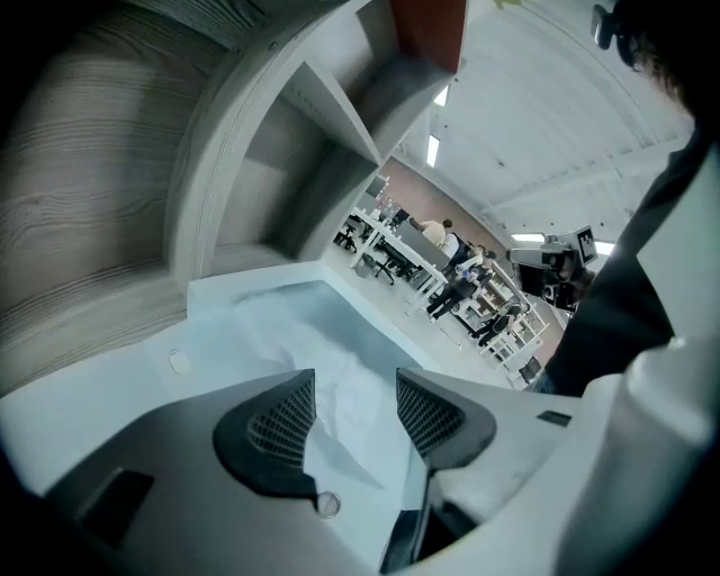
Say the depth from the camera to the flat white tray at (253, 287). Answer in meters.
roughly 0.180 m

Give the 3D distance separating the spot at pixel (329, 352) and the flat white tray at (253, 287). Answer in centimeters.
roughly 13.8 cm

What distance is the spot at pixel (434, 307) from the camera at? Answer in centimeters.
roughly 300.7 cm

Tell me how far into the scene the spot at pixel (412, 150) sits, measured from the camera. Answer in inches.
roughly 146.3 in

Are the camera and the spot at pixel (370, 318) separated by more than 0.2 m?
yes

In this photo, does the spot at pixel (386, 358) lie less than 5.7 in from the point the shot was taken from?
no

